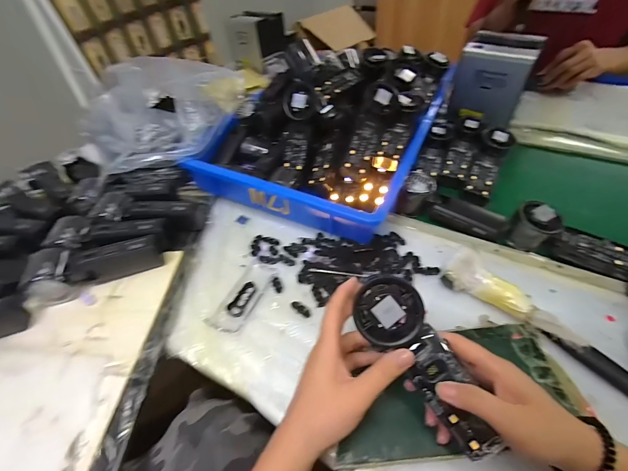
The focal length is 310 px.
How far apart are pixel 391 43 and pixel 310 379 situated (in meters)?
2.29

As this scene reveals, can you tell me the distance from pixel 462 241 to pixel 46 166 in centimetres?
77.4

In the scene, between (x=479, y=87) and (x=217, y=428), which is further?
(x=479, y=87)

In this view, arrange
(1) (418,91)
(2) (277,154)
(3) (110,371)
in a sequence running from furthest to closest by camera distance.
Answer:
(1) (418,91) > (2) (277,154) > (3) (110,371)

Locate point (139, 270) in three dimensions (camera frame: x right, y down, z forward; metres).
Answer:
(-0.250, 0.050, 0.441)

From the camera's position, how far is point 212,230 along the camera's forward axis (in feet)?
1.66

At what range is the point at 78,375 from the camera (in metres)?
0.34

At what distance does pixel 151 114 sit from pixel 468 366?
22.01 inches

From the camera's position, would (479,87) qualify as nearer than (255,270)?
No

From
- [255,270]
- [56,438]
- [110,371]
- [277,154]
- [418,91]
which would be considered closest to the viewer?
[56,438]

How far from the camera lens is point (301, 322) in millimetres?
377

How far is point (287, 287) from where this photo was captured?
0.42 m

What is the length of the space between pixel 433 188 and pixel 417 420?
0.34 m

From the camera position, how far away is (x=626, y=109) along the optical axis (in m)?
0.72

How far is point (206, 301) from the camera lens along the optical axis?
41.3 centimetres

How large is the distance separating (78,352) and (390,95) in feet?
1.83

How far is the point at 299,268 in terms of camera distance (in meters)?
0.44

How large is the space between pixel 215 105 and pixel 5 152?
0.85m

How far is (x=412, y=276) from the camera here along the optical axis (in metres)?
0.41

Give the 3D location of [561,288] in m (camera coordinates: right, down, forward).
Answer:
(0.314, 0.067, 0.391)

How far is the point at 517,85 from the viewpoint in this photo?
0.57 meters

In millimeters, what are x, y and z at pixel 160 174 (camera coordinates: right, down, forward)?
(-283, -112, 570)

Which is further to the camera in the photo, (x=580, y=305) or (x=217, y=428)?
(x=580, y=305)
